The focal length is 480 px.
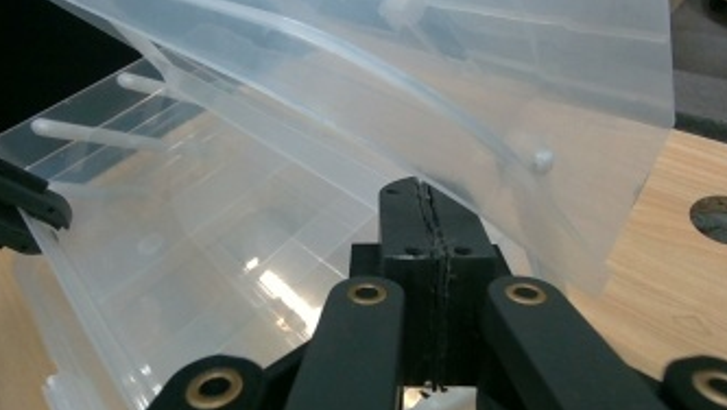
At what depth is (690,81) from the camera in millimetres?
1357

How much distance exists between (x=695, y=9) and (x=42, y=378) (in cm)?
205.1

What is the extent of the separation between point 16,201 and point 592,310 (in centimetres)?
33.6

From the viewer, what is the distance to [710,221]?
34.4 cm

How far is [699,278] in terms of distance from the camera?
0.31 meters

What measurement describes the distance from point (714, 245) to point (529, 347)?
1.154 feet

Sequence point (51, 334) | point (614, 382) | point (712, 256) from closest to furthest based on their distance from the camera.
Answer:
point (614, 382) < point (51, 334) < point (712, 256)

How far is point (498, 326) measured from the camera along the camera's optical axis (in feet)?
0.22

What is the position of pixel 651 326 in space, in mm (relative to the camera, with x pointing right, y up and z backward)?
(184, -77, -298)

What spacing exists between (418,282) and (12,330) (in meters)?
0.47

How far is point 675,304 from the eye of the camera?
30.4 cm

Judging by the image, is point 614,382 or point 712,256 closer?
point 614,382

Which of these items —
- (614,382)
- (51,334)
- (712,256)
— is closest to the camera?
(614,382)

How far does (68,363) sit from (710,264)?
0.40m

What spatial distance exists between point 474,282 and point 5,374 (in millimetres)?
448

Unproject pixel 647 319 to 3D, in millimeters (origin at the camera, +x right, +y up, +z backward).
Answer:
(183, -74, -302)

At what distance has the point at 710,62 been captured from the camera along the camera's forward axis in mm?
1392

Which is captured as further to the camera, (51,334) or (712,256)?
(712,256)

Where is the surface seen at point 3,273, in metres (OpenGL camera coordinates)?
(-0.354, -0.067, -0.479)

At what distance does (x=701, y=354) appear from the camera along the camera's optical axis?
28.0 cm

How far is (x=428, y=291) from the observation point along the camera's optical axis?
81 mm

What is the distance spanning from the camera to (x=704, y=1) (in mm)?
1634
